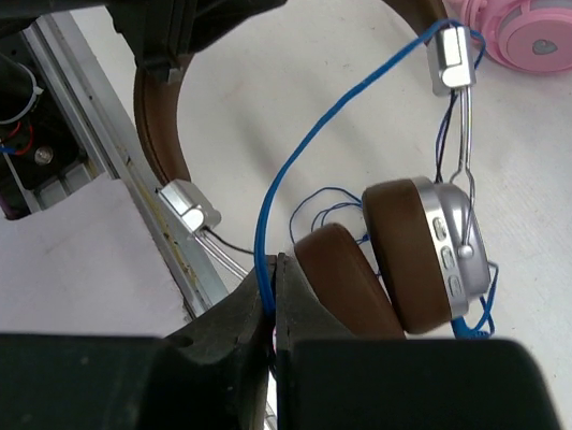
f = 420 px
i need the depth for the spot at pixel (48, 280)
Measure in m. 0.404 m
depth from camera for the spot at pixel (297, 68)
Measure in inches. 15.8 in
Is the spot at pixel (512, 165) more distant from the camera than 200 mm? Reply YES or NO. YES
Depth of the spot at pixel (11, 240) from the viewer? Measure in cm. 42.0 cm
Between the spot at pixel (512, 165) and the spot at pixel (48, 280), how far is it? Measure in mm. 436 mm
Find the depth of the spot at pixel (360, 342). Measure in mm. 35 mm
